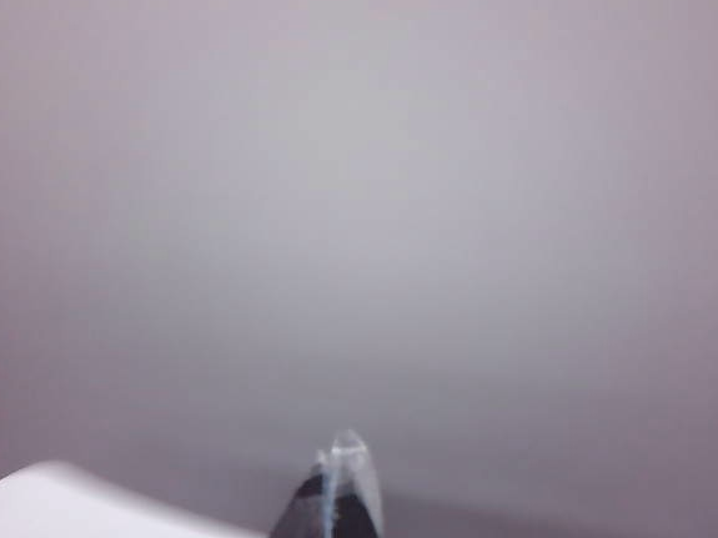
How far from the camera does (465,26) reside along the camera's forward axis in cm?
63.4

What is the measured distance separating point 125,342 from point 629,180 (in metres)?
0.84

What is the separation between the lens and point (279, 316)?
2.868 ft

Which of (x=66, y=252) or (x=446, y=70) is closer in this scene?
(x=446, y=70)

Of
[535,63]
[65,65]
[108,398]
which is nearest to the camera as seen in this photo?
[535,63]

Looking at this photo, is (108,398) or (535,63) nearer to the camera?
(535,63)

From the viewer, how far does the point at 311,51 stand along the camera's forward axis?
0.70 metres

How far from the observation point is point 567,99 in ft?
2.04

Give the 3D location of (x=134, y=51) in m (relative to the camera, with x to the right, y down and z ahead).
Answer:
(-0.309, -0.299, 0.789)

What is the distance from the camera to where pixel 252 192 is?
2.657 ft

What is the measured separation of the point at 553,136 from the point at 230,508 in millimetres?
875

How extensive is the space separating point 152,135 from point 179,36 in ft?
0.48

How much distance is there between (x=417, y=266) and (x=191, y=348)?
16.94 inches

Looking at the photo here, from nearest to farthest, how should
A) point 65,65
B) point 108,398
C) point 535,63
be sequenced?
1. point 535,63
2. point 65,65
3. point 108,398

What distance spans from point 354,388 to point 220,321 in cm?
23.9

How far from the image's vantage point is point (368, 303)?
81.3 centimetres

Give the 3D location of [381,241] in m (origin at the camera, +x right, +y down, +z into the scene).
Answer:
(0.031, -0.037, 0.767)

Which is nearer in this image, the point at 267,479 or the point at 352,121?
the point at 352,121

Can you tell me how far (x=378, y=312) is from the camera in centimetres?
81.3

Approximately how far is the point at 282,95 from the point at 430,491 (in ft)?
2.06

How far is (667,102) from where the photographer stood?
0.59m

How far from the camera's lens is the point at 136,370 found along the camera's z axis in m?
1.02

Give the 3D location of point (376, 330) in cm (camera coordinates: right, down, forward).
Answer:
(2.6, 8.9, 82.6)
